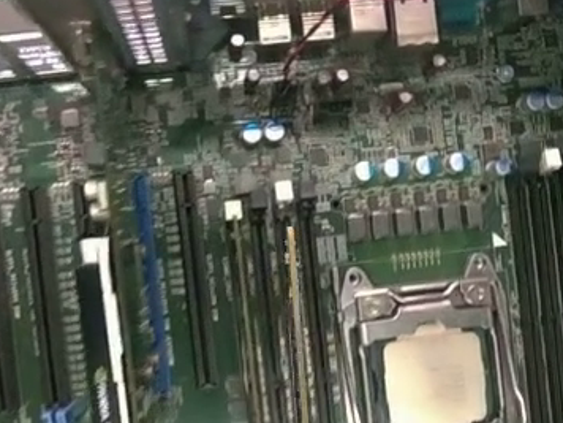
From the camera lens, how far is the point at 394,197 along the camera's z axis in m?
0.27

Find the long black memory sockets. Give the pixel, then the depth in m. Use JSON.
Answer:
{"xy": [271, 325], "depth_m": 0.265}

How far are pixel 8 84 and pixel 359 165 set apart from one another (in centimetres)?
15.1

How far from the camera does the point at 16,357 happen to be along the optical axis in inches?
10.03

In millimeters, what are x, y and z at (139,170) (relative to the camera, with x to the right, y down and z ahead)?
(-59, -17, 263)

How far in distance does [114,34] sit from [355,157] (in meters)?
0.11

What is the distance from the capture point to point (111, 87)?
21.3 centimetres

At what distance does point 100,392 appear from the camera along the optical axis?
191 mm

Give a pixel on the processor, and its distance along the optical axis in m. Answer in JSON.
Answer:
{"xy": [435, 387], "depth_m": 0.265}

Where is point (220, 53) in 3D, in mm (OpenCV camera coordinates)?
(-26, -67, 269)

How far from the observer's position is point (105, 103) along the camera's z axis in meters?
0.20

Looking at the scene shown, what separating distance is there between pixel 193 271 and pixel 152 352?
0.04m

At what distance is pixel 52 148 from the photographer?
0.855ft

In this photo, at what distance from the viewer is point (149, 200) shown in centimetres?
26.4

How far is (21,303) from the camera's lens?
0.26 metres

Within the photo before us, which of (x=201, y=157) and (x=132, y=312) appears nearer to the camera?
(x=132, y=312)

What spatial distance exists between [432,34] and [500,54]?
0.05 meters

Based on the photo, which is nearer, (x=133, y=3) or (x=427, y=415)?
(x=133, y=3)

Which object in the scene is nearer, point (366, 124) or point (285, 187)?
point (285, 187)
